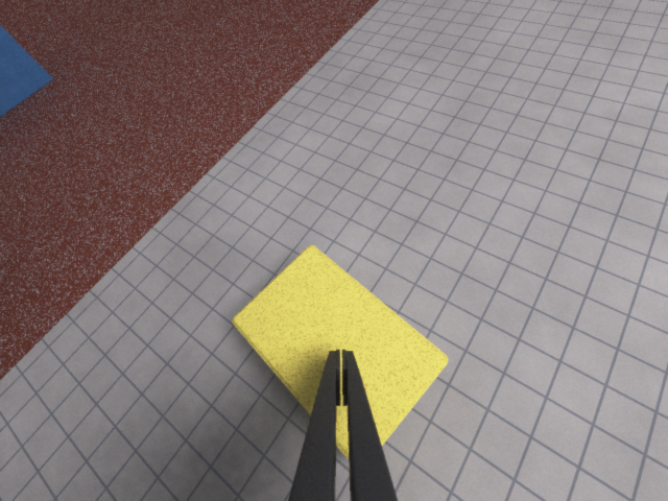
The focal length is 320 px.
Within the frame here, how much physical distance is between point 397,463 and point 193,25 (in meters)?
2.616

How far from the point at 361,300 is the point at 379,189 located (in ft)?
0.323

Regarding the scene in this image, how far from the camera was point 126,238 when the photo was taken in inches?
50.02

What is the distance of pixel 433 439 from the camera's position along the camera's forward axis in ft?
0.503

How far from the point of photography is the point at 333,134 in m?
0.263

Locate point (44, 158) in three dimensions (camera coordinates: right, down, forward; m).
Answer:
(-1.480, -0.472, 1.612)

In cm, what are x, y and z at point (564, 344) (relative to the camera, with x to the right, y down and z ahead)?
(11.9, 4.9, 16.4)

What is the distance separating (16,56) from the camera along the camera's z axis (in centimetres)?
181.4

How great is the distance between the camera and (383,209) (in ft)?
0.724

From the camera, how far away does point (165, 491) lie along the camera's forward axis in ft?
0.527

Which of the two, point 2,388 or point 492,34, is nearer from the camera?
point 2,388

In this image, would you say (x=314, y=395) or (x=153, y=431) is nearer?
(x=314, y=395)

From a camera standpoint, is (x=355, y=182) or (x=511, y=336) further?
(x=355, y=182)

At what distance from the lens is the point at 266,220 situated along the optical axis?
0.760ft

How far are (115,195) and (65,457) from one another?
59.67 inches

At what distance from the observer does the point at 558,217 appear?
19.7 cm

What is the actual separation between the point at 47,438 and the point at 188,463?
0.091 metres
